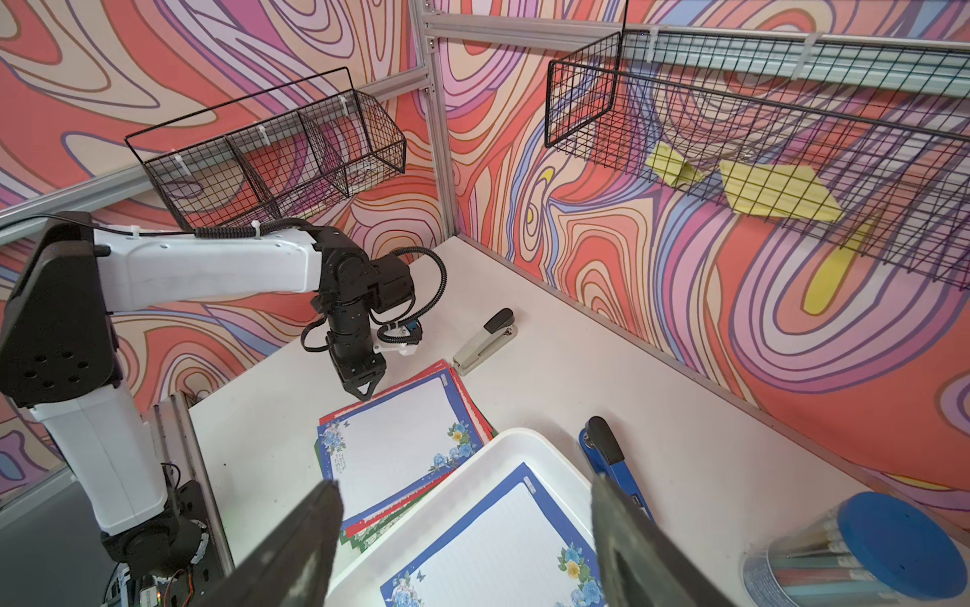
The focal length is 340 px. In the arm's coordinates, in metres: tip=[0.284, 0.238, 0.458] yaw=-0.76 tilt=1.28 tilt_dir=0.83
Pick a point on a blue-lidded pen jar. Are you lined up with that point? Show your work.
Blue-lidded pen jar: pixel (864, 540)
Where the gripper would land, going straight down: below the image
Offset right in the image ≈ 0.306 m
Offset up in the image ≈ 0.048 m
Image right, in the arm's axes = (cos(yaw), sin(yaw)) = (cos(-0.76), sin(-0.76)) = (0.725, -0.689)
Image up, in the arm's axes = (-sin(yaw), cos(yaw)) = (0.689, 0.725)
Move = offset right · image right + offset up · image up = 0.306 · (0.725, -0.689) + 0.048 · (0.689, 0.725) = (0.255, -0.176) m
New position = tip + move = (0.284, 0.238) + (0.255, -0.176) = (0.539, 0.062) m
Distance to move = √(0.255² + (-0.176)²) = 0.310 m
Lined up (within 0.02 m)? 0.310 ≥ 0.02, so no
